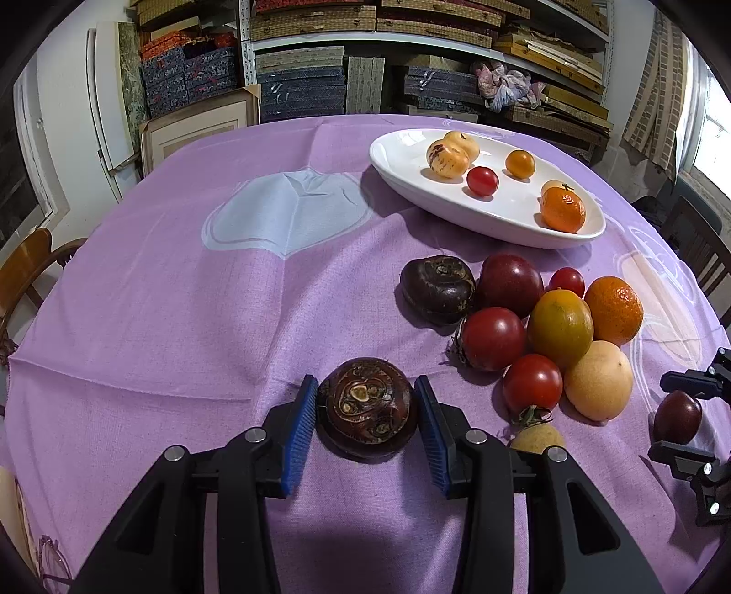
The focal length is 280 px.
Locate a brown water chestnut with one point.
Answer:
(368, 407)

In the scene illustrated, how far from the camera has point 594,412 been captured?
0.103 meters

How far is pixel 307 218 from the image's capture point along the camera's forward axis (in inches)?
8.83

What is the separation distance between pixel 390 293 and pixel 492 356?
2.85 inches

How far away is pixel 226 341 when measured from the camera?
146 mm

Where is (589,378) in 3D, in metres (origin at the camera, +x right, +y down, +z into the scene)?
(0.112, 0.033, 0.106)

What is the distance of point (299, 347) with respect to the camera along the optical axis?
0.141 meters

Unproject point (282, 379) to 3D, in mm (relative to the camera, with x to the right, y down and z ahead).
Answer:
(-41, 33, 129)

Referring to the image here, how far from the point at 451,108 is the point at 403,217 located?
1264 mm

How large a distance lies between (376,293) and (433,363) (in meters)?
0.055

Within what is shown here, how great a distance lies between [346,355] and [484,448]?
0.085 metres

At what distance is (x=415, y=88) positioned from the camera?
965 mm

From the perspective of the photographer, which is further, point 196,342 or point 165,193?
point 165,193

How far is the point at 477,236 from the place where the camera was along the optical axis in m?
0.206

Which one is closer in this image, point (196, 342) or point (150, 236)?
point (196, 342)

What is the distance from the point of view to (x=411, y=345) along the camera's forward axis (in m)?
0.144

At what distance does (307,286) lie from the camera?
0.171m

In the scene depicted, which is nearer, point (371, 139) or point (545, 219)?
point (545, 219)
